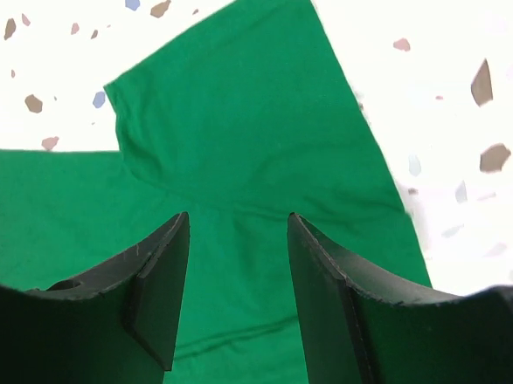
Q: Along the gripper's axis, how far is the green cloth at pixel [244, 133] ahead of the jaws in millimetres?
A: 104 millimetres.
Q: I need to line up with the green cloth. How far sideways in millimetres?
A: Right: 4 millimetres.
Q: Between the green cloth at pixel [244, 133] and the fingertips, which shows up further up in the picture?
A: The green cloth at pixel [244, 133].
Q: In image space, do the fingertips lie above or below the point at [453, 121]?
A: Below.
